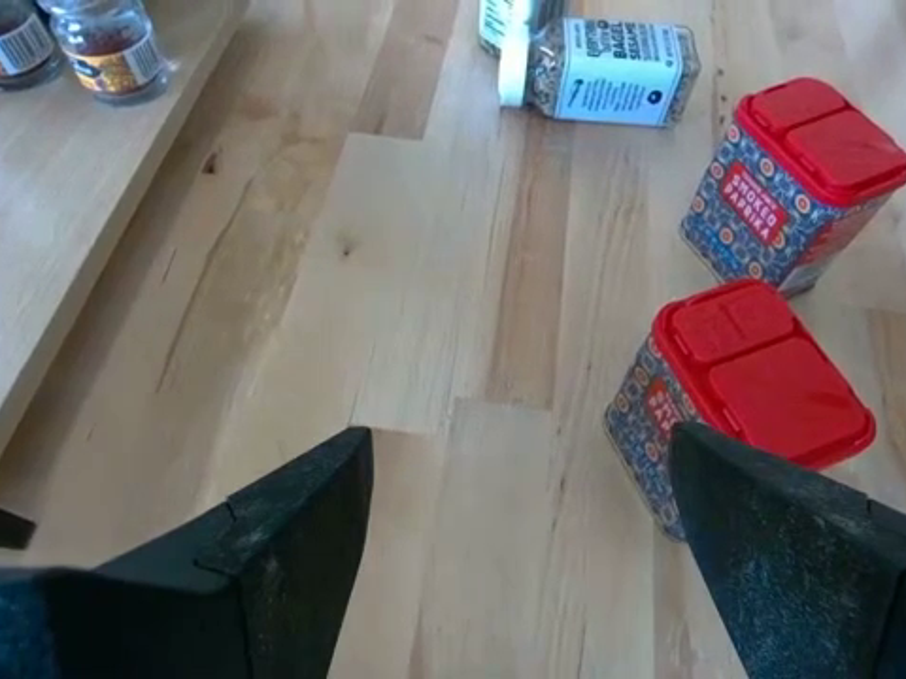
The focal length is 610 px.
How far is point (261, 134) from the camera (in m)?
0.358
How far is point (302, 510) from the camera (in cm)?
7.3
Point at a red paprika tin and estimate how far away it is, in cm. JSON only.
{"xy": [808, 168], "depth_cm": 24.1}
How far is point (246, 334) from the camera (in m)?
0.289
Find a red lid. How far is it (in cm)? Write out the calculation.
Position in the image: (767, 387)
Opposite edges: (695, 296), (826, 464)
Span in the image = √((826 − 695)² + (464 − 296)²) = 213 px
Actual span ≈ 6.5 cm
Distance from the camera = focal length × actual span ÷ span in the image = 610 × 6.5 ÷ 213 = 18.6 cm
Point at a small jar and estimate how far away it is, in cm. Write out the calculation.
Position in the image: (599, 72)
Opposite edges: (501, 64), (695, 77)
Span in the image = √((695 − 501)² + (77 − 64)²) = 194 px
Actual span ≈ 10.8 cm
Distance from the camera = focal length × actual span ÷ span in the image = 610 × 10.8 ÷ 194 = 34.0 cm
